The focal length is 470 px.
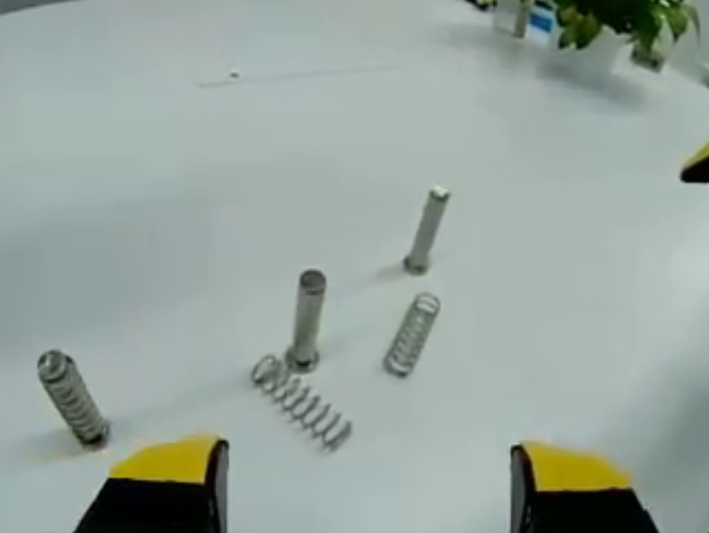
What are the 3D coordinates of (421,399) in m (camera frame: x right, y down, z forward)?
(0.033, 0.067, 0.225)

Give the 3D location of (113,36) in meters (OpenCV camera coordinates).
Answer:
(-0.366, -0.334, 0.566)

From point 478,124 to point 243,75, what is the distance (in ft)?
0.906

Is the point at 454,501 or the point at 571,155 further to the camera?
the point at 571,155

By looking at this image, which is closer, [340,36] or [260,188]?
[260,188]

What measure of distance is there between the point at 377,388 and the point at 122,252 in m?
0.173

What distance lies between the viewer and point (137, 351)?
215mm

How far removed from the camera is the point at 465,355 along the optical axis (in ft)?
0.818

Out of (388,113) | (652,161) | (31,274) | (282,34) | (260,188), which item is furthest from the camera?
(282,34)

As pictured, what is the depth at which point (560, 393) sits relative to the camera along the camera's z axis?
23.7cm

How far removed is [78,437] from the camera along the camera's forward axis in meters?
0.168

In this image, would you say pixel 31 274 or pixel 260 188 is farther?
pixel 260 188

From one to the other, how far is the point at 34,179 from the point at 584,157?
0.559 meters

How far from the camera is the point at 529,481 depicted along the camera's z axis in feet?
0.284

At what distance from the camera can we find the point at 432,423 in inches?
8.44

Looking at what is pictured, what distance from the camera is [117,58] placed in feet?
1.637

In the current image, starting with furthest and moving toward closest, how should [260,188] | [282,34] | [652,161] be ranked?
[282,34] → [652,161] → [260,188]

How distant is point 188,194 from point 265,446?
0.637 ft

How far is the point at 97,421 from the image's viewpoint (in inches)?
6.69

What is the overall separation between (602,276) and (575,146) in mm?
253

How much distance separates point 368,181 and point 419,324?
149mm

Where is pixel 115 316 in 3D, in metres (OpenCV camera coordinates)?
(-0.129, 0.028, 0.228)

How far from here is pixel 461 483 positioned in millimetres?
192
